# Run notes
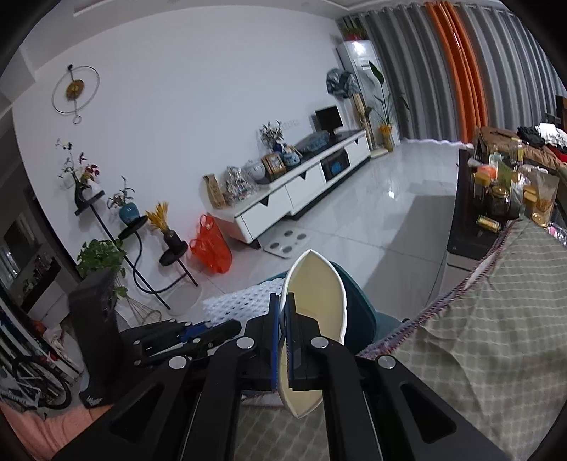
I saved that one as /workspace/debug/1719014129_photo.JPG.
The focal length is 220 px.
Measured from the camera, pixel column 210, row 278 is 159cm away.
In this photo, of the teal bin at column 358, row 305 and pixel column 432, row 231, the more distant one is pixel column 432, row 231.
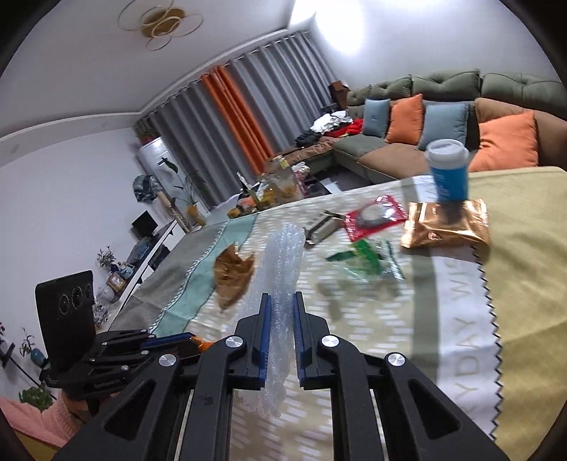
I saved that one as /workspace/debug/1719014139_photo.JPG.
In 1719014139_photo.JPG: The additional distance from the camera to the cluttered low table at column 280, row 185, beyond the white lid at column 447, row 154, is 102cm.
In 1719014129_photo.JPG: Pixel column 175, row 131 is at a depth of 133cm.
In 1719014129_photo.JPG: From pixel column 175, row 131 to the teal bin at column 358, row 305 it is 166cm.
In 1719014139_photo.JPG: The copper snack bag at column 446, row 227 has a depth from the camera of 17cm.
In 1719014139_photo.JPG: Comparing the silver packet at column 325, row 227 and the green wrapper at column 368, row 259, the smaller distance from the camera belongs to the green wrapper.
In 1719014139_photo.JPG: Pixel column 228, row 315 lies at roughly 25cm from the camera.
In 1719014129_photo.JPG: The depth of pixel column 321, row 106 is 221cm.
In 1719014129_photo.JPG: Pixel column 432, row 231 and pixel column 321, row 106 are 195cm apart.
